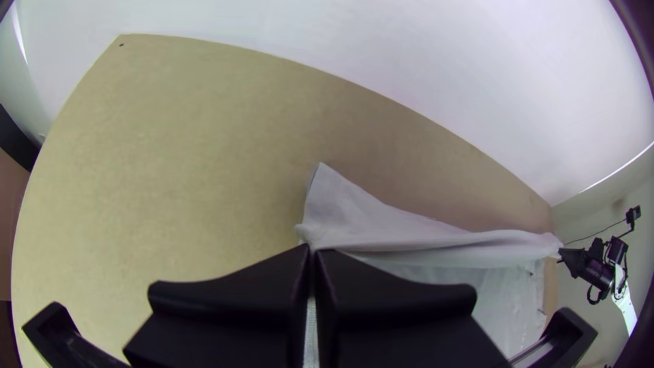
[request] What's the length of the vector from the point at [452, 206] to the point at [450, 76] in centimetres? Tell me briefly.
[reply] Best guess: 17.6 cm.
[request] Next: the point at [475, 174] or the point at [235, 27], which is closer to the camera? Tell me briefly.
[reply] The point at [235, 27] is the nearer one.
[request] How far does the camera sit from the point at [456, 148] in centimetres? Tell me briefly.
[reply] I'd say 31.7 cm.
